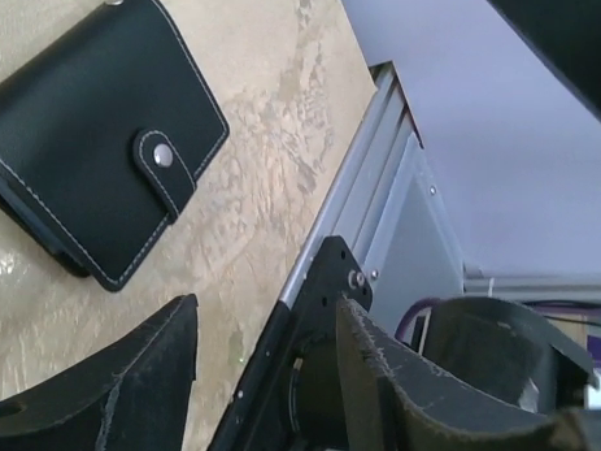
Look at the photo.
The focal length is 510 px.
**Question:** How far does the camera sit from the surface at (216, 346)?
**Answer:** Approximately 255 millimetres

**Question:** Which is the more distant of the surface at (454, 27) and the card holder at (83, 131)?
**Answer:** The surface at (454, 27)

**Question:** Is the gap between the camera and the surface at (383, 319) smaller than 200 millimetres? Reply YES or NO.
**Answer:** NO

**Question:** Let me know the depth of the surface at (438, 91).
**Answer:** Approximately 466 millimetres

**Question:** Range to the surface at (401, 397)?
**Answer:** Approximately 78 millimetres

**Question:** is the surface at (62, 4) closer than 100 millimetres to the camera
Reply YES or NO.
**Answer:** NO

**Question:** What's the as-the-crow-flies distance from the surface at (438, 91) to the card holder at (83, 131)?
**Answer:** Approximately 363 millimetres

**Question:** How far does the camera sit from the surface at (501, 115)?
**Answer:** Approximately 459 millimetres

